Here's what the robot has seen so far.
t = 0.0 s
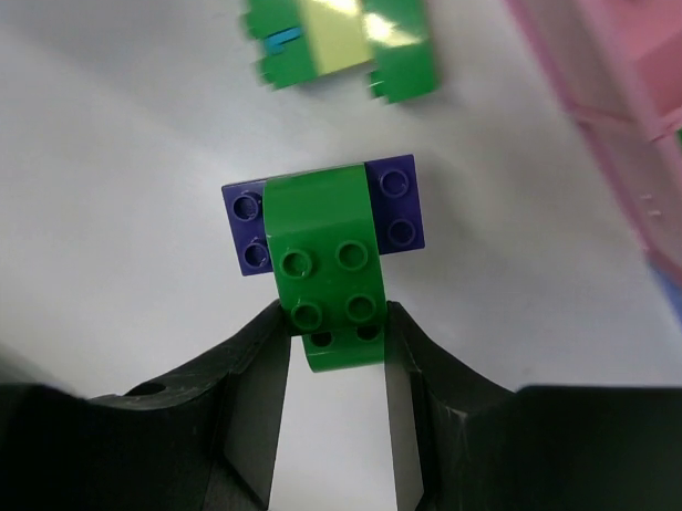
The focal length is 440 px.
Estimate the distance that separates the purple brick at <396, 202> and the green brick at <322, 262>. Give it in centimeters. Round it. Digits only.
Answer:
3
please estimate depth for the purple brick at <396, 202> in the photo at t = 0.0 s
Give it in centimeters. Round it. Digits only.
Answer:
14
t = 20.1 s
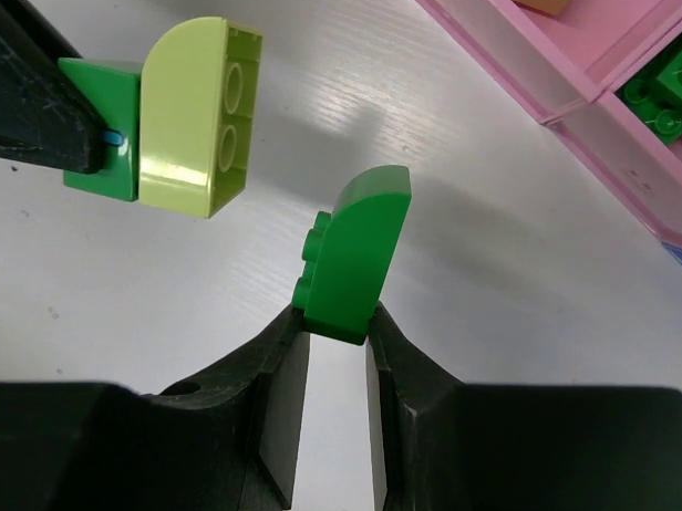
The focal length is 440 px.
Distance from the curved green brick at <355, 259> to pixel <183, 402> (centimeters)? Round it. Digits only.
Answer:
6
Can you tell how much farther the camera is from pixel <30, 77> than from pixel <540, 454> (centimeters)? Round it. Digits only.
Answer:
7
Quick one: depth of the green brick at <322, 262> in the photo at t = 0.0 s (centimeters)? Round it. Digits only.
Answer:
12
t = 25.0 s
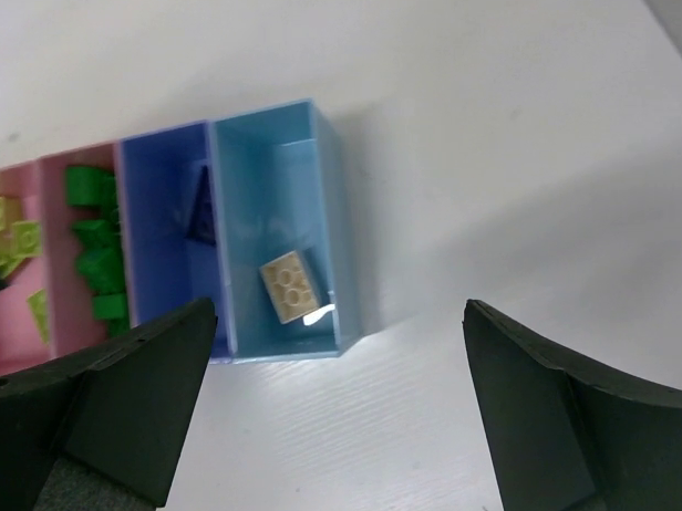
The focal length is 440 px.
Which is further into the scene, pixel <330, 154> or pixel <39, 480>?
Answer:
pixel <330, 154>
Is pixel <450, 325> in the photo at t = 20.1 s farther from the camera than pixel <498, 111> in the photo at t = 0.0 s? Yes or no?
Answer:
Yes
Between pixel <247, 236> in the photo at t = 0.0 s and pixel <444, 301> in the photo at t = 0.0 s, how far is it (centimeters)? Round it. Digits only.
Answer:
11
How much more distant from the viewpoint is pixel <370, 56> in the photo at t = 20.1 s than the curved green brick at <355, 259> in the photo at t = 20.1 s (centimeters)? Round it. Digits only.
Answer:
9
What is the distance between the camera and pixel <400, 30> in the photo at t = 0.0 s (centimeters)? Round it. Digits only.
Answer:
14
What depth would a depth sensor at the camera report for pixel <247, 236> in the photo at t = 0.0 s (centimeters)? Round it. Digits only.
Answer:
14
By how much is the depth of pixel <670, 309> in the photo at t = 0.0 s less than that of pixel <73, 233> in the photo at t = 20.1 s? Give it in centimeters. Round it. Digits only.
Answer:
7
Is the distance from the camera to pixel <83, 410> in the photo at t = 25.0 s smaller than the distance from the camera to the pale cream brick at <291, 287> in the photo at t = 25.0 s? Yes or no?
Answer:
Yes
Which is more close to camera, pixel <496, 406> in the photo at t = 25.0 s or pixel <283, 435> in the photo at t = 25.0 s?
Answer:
pixel <496, 406> in the photo at t = 25.0 s
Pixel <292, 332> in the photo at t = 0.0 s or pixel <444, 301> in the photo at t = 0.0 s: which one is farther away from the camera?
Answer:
pixel <444, 301> in the photo at t = 0.0 s
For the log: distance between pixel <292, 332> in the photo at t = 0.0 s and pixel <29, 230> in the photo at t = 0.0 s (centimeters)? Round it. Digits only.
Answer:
19
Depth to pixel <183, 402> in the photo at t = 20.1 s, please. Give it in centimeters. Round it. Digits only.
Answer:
6
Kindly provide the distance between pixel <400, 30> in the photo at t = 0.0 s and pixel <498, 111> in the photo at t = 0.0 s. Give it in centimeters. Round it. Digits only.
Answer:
6
